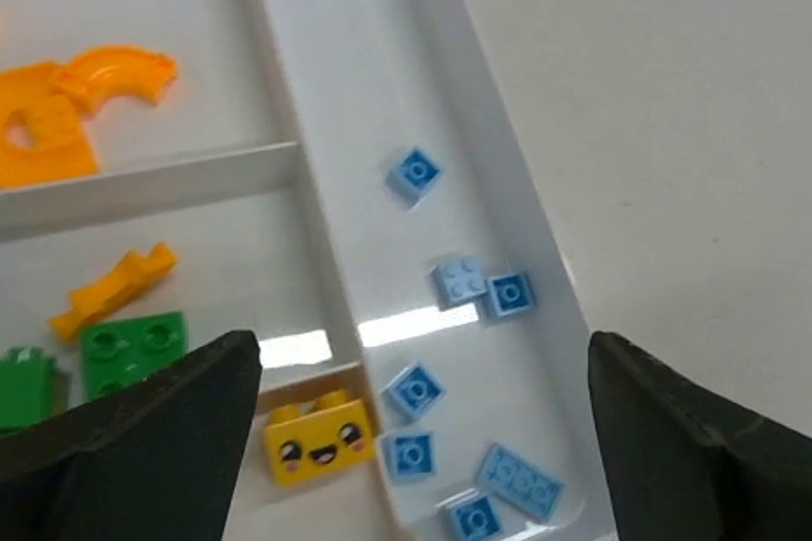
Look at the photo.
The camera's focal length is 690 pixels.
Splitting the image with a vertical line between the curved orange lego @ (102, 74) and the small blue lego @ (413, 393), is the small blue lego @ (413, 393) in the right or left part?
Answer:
Right.
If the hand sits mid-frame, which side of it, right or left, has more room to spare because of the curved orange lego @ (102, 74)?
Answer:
Right.
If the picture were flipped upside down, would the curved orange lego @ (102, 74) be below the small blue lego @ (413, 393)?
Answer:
Yes.
